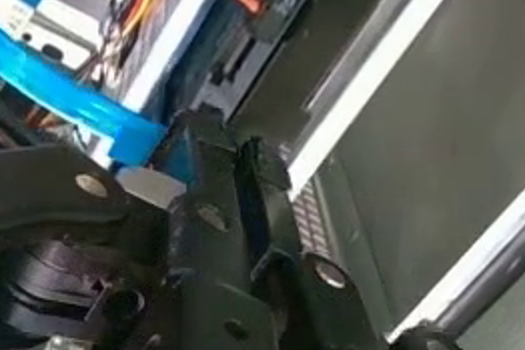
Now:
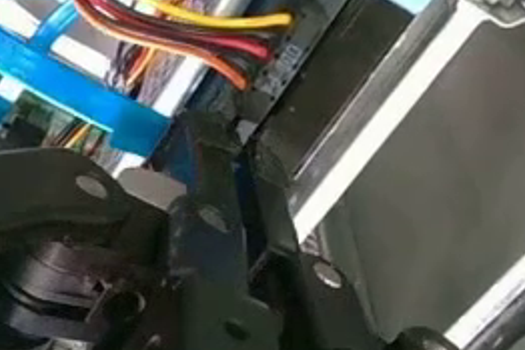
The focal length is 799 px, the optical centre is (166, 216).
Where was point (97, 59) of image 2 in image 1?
[86, 21]
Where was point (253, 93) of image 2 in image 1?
[267, 13]
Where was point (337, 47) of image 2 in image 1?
out of view
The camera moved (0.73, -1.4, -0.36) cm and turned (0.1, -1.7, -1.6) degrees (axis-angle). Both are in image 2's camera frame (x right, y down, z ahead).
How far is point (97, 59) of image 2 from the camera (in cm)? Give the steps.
Same point in image 1: (86, 21)
Lens distortion: small
Without the rotation = (86, 21) rotated by (-0.1, 1.7, 1.6) degrees = (115, 21)
Parallax in y = 21 - 59 = -38 px
Pixels from centre = 21 - 216 = -195 px
Depth = (focal length * move down - pixels from centre * move ahead) / parallax = (799 * (-1.4) - (-195) * (-0.36)) / (-38) = (-1118.6 - 70.2) / (-38) = -1188.8 / (-38) = 31.3 cm
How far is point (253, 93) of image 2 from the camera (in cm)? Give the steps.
Same point in image 1: (267, 13)
Lens distortion: small
Without the rotation = (267, 13) rotated by (-0.1, 1.7, 1.6) degrees = (297, 17)
Parallax in y = 17 - 93 = -76 px
Pixels from centre = 17 - 216 = -199 px
Depth = (focal length * move down - pixels from centre * move ahead) / parallax = (799 * (-1.4) - (-199) * (-0.36)) / (-76) = (-1118.6 - 71.64) / (-76) = -1190.24 / (-76) = 15.7 cm
